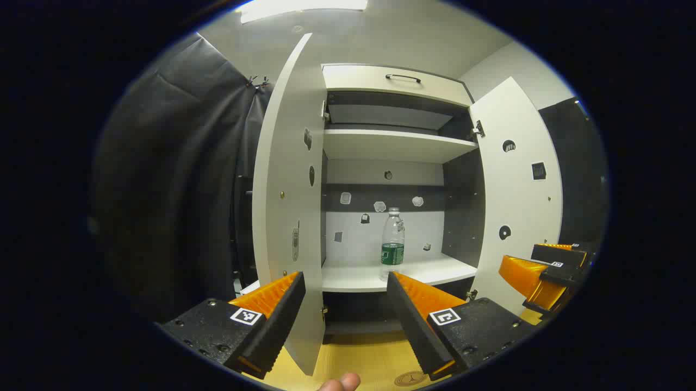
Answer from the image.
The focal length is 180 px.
Please identify which of the spot at (231, 141) and the open white cabinet located at (356, 278) is nearest the camera. Answer in a sentence.
=> Between the spot at (231, 141) and the open white cabinet located at (356, 278), the lens is nearest to the open white cabinet located at (356, 278).
What's the extra depth of the spot at (343, 186) beyond the spot at (395, 261)? Answer in a sentence.
=> The additional distance from the camera to the spot at (343, 186), beyond the spot at (395, 261), is 0.260 metres.
Which of these is closer to the viewer: the spot at (261, 81) or the spot at (222, 270)? Answer in a sentence.
=> When the spot at (261, 81) and the spot at (222, 270) are compared by distance to the camera, the closer is the spot at (222, 270).
If I drew a straight line from the spot at (231, 141) to the open white cabinet located at (356, 278), how long would it be? Answer in a sentence.
=> Measured point to point, the spot at (231, 141) and the open white cabinet located at (356, 278) are 0.793 metres apart.
What distance separates the spot at (373, 313) from the camera? Answer in a sentence.
=> The spot at (373, 313) appears at a camera distance of 0.480 metres.
What's the camera depth reading for the spot at (209, 163)? Answer in a sentence.
=> Judging by eye, the spot at (209, 163) is 0.517 metres from the camera.
